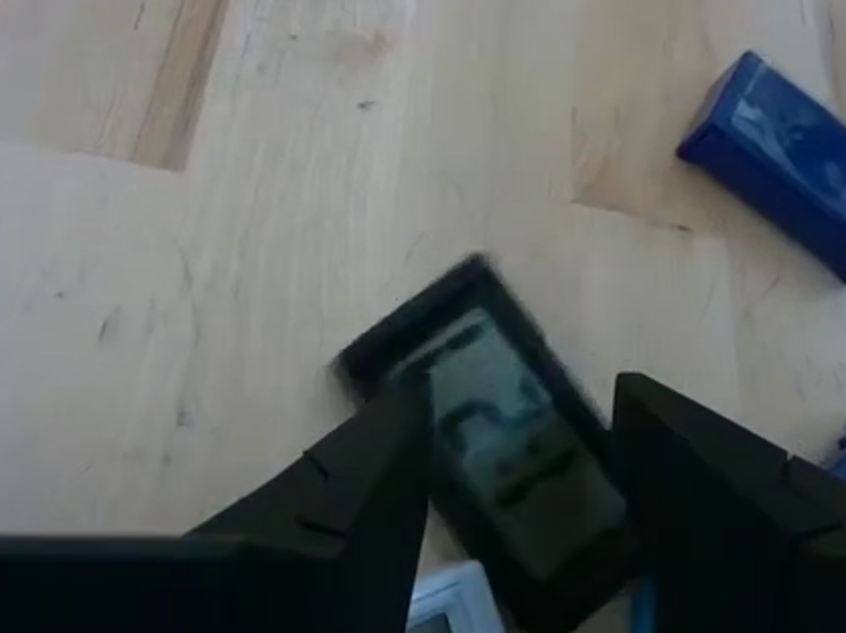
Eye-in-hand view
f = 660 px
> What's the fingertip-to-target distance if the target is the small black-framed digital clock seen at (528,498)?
25 millimeters
